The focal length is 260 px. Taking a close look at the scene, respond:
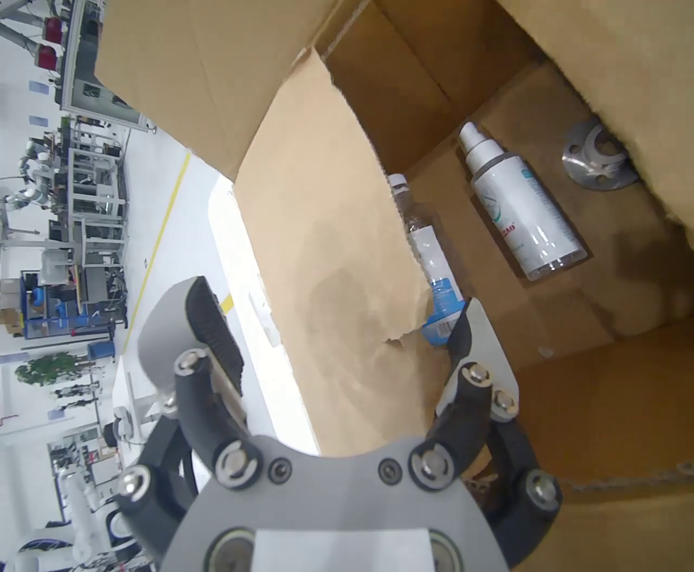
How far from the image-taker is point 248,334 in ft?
1.703

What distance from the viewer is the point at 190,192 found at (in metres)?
2.253

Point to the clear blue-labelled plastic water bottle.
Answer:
(429, 260)

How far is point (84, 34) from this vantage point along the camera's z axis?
215.9cm

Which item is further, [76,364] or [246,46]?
[76,364]

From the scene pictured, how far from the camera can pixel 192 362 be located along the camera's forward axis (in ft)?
0.261

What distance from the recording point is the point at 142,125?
279.1cm

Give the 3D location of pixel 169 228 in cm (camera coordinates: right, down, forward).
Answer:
(-175.3, -63.1, 265.1)

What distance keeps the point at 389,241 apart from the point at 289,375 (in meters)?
0.378

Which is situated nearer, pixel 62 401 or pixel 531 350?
pixel 531 350

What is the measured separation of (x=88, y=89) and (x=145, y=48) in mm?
3791

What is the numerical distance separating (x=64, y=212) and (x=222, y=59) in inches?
225.62

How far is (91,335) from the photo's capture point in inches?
205.04

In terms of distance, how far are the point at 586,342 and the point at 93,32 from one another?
166.61 inches

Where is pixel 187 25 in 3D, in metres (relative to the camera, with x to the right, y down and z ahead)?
(-0.084, -0.146, 0.131)

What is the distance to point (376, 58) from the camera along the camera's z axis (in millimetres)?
156

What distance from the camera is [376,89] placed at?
17.6 cm

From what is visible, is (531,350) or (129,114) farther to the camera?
(129,114)
